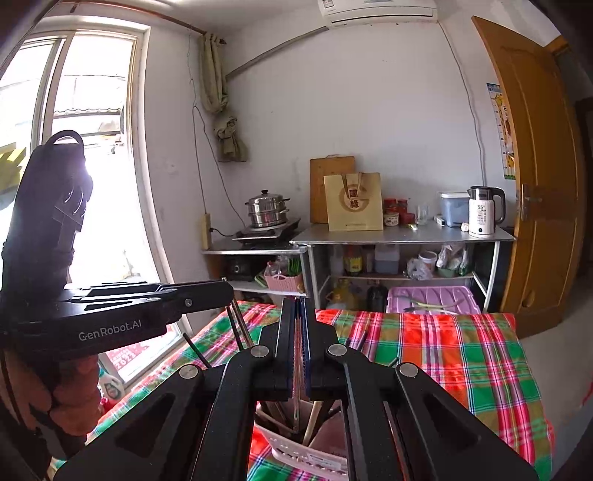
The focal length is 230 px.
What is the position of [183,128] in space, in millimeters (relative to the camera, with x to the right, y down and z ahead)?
(-719, -780, 1204)

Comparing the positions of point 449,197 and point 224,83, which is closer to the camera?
point 449,197

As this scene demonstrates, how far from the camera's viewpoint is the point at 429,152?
3.798ft

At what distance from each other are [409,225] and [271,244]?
2.632 ft

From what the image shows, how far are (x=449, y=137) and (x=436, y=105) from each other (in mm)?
224

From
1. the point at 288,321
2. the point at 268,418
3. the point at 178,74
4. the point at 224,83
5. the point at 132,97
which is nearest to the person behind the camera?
the point at 288,321

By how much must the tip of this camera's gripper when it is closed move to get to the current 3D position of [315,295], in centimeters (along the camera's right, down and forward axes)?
(11.5, 22.8, 114.5)

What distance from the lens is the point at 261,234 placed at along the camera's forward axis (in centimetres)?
129.1

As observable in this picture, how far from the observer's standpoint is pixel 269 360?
0.075 meters

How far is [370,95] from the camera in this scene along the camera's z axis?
1.182 metres

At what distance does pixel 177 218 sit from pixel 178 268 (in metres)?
0.310

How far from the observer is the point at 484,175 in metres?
1.035

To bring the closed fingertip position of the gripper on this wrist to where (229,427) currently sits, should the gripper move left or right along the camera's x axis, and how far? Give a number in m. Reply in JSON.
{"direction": "left", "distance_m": 0.018}

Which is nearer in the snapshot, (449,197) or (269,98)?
(449,197)

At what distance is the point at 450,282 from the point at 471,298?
0.713 feet

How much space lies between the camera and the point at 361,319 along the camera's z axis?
1.666 ft

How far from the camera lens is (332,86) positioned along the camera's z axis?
1248 mm

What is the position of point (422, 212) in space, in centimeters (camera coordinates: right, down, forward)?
(77.2, -21.4, 121.4)

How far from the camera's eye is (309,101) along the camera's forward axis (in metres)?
1.343

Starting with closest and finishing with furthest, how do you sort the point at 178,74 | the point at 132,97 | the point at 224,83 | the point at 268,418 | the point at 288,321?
the point at 288,321
the point at 268,418
the point at 132,97
the point at 178,74
the point at 224,83

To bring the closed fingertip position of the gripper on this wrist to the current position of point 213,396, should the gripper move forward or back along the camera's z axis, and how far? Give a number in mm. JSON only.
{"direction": "back", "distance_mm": 66}

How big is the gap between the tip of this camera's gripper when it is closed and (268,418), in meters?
0.173

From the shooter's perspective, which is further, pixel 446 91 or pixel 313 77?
pixel 313 77

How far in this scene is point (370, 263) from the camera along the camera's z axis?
1416mm

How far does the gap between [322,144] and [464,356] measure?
1438 millimetres

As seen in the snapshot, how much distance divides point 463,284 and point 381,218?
745 mm

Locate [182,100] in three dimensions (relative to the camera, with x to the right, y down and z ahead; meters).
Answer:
(-0.745, -0.981, 1.140)
